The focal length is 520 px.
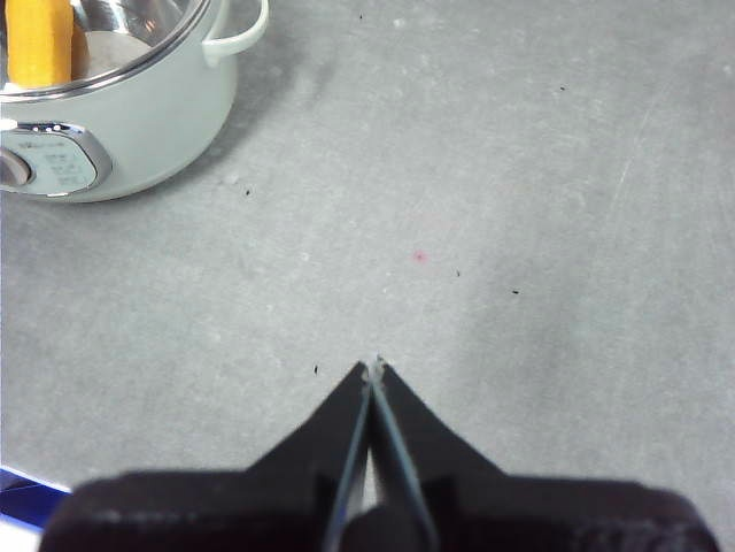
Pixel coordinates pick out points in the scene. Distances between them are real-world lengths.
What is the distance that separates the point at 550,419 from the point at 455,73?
0.351 metres

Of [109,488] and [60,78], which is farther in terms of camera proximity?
[60,78]

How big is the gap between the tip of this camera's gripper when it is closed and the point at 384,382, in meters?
0.010

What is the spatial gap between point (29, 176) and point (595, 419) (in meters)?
0.454

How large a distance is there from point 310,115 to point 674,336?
1.272ft

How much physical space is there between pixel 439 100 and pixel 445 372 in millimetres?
273

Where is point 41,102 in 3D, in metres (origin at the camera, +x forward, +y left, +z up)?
(0.301, 0.194, 0.100)

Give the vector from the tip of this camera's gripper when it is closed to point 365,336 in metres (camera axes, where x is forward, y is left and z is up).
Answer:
(0.296, 0.010, -0.021)

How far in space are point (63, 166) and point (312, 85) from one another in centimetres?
24.2

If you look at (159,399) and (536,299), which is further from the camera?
(536,299)

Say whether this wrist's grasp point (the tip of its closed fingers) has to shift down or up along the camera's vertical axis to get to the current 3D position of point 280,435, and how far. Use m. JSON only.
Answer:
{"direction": "down", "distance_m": 0.089}

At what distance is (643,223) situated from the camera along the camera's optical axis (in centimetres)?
50.4

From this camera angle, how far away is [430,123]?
0.508 meters

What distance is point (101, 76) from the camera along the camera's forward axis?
0.307 meters

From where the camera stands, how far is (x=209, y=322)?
0.403m

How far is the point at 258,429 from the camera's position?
38.1cm

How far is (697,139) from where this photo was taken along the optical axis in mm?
557

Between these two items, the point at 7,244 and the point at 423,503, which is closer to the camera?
the point at 423,503

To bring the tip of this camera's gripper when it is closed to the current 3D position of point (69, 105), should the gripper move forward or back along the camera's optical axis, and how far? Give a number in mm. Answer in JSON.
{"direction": "forward", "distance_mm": 186}

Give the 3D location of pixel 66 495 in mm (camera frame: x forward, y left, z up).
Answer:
(348, 208, -148)

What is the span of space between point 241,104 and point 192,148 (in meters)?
0.093

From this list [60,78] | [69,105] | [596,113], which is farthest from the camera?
[596,113]

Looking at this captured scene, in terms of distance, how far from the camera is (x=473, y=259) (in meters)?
0.461

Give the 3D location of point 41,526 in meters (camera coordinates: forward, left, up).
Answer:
(0.336, 0.218, -0.164)

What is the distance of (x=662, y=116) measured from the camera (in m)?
0.561

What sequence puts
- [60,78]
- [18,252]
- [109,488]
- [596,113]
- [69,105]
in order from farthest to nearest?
1. [596,113]
2. [18,252]
3. [60,78]
4. [69,105]
5. [109,488]

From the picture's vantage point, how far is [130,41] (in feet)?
1.515
